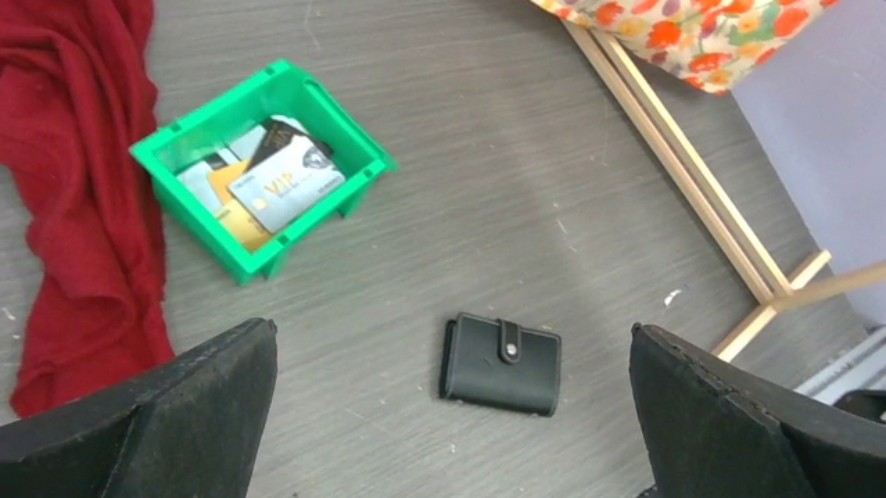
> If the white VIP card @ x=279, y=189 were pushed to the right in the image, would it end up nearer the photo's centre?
Yes
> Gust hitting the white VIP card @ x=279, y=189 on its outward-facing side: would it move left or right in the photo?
Right
